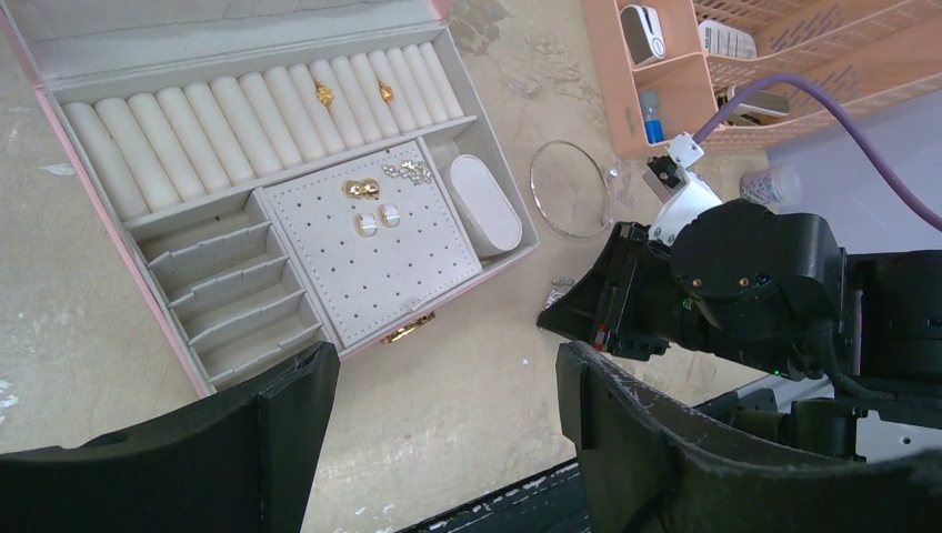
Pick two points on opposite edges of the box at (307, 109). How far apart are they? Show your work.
Real size ~ 23.2 cm
Edges: (101, 218), (451, 35)
Size in pixels = sqrt((451 - 101)**2 + (218 - 35)**2) = 395 px
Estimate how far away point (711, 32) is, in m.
0.605
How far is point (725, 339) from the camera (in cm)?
29.3
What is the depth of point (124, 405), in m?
0.267
